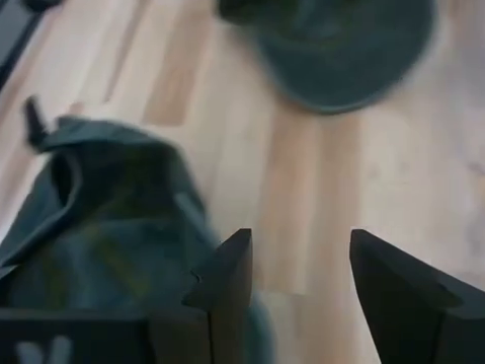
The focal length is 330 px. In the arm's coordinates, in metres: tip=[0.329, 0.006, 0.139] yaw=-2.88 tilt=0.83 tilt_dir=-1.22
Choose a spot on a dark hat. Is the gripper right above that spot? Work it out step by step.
Dark hat: at (342, 45)
Where the gripper would land: (304, 299)
Gap right in the image ~ 0.050 m
Gap up in the image ~ 0.245 m
Image right, in the arm's axes = (cos(yaw), sin(yaw)) = (cos(-2.88), sin(-2.88)) = (-0.966, -0.259)
Image up, in the arm's axes = (-sin(yaw), cos(yaw)) = (0.259, -0.966)
Move = gap right * image right + gap up * image up = 0.050 * (-0.966, -0.259) + 0.245 * (0.259, -0.966) = (0.015, -0.250) m
New position = tip + move = (0.329, 0.006) + (0.015, -0.250) = (0.344, -0.244) m
Distance to move = sqrt(0.015**2 + (-0.250)**2) = 0.250 m
Lined up (within 0.02 m)? 0.250 >= 0.02, so no
